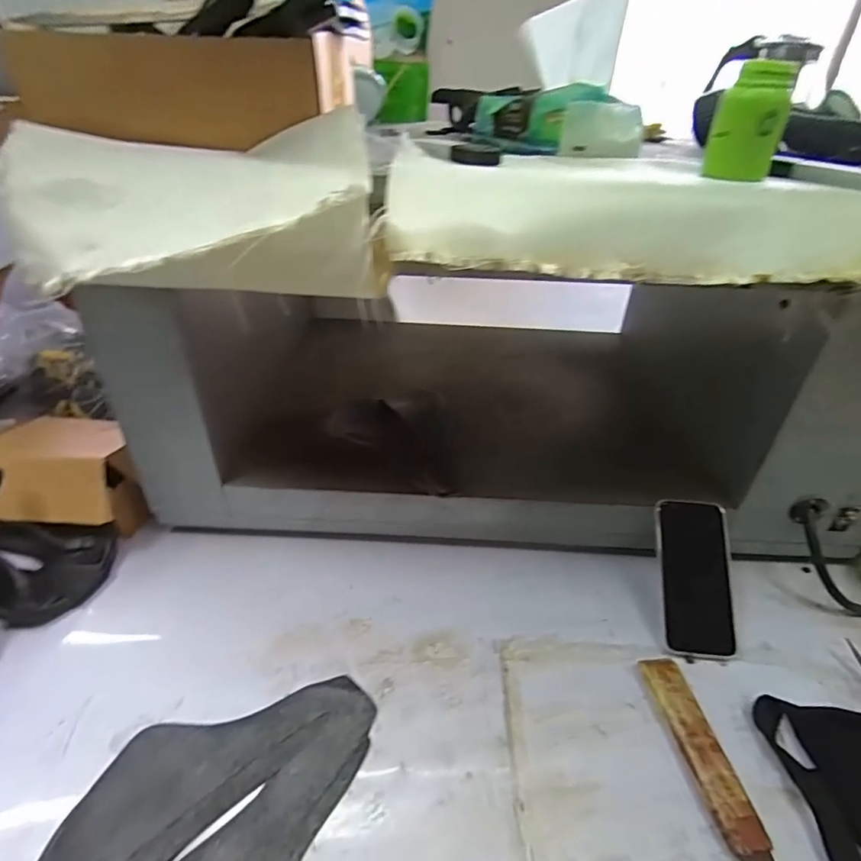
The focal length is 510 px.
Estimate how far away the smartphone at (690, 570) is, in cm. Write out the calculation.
Edges: (689, 502), (701, 656)
True size across the view ≈ 17.1 cm
Apparent size = √((701 - 689)² + (656 - 502)²) = 154 px
Depth = focal length · true size / apparent size = 510 · 17.1 / 154 = 56.6 cm
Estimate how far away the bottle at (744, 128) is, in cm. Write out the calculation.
Edges: (767, 59), (732, 181)
True size across the view ≈ 10.1 cm
Apparent size = √((767 - 732)² + (181 - 59)²) = 127 px
Depth = focal length · true size / apparent size = 510 · 10.1 / 127 = 40.6 cm
